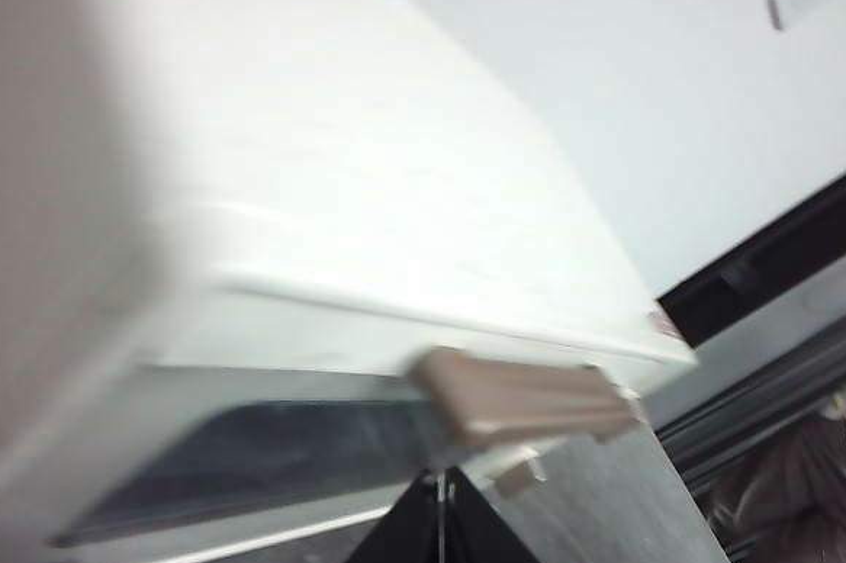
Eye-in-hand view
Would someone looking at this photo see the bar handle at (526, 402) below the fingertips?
Nope.
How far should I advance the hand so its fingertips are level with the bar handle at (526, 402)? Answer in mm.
65 millimetres ahead.
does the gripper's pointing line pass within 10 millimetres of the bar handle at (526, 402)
Nope.
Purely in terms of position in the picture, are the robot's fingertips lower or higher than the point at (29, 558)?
The robot's fingertips are higher in the picture.
